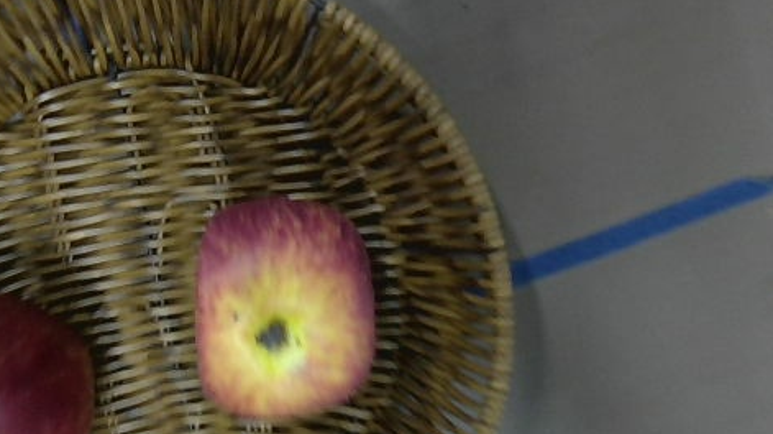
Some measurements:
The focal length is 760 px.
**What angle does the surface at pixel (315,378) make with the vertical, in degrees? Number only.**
82

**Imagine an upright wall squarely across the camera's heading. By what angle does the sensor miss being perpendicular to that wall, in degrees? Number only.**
8

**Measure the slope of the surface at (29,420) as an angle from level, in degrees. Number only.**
56

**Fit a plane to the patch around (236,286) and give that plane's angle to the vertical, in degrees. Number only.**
71

